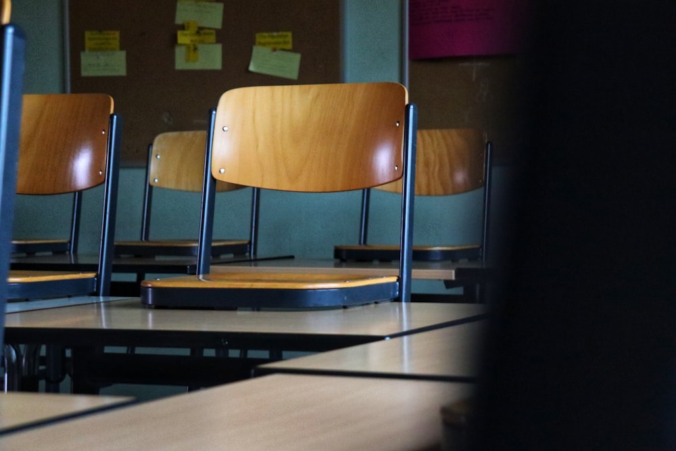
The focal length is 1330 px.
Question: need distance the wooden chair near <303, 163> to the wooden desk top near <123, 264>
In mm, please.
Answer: About 803 millimetres.

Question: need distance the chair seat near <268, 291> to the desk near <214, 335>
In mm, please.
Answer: About 441 millimetres.

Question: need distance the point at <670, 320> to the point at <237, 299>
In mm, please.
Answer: About 1317 millimetres.

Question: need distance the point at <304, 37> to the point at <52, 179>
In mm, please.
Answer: About 2015 millimetres.

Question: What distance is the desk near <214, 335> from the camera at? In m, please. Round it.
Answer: About 1.80 metres.

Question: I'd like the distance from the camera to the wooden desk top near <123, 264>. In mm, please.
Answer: Estimated at 3453 millimetres.

